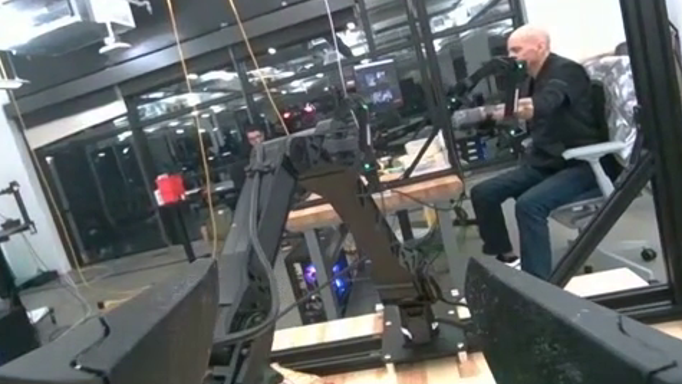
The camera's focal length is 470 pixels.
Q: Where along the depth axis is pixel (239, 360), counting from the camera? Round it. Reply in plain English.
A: From where the picture was taken, pixel (239, 360) is about 0.3 m away.
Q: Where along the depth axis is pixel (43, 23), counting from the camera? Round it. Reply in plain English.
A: From where the picture was taken, pixel (43, 23) is about 3.9 m away.
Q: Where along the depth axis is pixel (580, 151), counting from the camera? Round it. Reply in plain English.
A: From where the picture was taken, pixel (580, 151) is about 2.1 m away.
